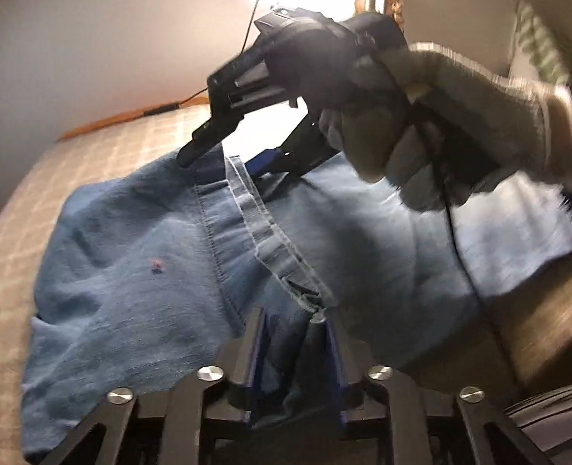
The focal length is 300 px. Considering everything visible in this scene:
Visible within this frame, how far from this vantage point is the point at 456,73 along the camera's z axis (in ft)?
0.318

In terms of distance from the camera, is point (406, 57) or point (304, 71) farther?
point (304, 71)

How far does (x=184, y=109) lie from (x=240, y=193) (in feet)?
1.241

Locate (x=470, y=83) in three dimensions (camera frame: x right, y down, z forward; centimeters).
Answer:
(7.3, -6.0, 9.4)

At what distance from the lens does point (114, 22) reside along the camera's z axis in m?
0.404

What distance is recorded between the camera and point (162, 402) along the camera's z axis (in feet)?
0.222

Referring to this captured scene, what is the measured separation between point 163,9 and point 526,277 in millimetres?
672

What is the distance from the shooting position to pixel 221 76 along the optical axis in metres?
0.154

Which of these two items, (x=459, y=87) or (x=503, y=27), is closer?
(x=459, y=87)

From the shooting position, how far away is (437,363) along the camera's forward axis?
14.5cm

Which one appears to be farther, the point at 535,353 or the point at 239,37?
the point at 239,37

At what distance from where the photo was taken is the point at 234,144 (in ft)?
1.126

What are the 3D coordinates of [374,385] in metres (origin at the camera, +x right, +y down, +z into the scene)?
(0.024, 0.041, 0.072)

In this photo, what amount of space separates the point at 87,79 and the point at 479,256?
69.2 cm

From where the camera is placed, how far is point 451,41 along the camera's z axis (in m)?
0.608

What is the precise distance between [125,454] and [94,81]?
64.9 cm

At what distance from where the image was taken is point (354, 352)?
0.086 metres

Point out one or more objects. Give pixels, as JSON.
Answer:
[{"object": "blue denim pants", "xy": [144, 284]}, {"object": "black cable", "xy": [459, 256]}]
